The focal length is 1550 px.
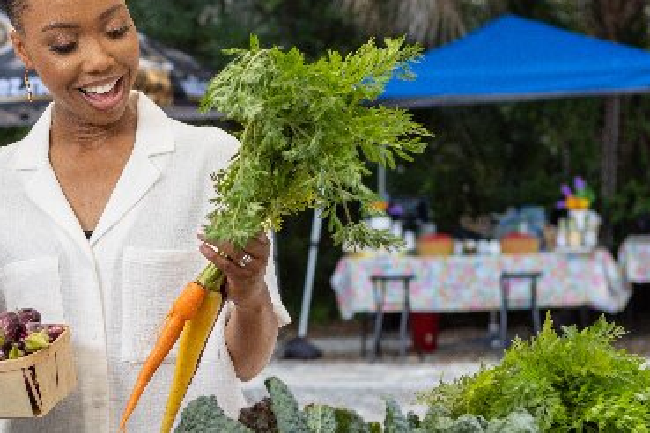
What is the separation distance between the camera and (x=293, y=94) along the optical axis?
2.08 m

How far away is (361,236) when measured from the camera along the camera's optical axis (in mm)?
2110

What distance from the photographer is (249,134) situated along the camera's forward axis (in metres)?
2.14

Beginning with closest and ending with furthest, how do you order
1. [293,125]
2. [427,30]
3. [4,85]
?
[293,125] → [4,85] → [427,30]

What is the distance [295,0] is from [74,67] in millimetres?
15258

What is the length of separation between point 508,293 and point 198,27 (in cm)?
650

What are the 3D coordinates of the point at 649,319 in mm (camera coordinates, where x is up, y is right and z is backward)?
(-1004, 3146, -15414)

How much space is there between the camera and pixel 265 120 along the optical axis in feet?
6.83

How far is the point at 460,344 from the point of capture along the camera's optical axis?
46.2 ft

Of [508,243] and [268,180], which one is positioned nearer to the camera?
[268,180]

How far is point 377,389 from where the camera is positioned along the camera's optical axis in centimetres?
1105

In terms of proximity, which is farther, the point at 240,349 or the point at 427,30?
the point at 427,30

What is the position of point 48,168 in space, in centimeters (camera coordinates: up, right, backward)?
(8, -48, -266)

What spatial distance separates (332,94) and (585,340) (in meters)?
0.54

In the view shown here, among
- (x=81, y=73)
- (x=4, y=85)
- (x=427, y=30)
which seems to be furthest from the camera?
(x=427, y=30)

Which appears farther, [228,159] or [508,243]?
[508,243]

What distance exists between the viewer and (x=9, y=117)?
13.7 metres

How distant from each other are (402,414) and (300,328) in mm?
12117

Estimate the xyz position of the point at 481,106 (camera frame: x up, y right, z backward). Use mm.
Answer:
(1155, 1638, -16460)

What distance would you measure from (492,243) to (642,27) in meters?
4.05

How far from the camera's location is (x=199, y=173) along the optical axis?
2613 millimetres

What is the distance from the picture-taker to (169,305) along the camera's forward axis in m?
2.57

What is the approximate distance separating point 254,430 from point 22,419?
0.65 meters
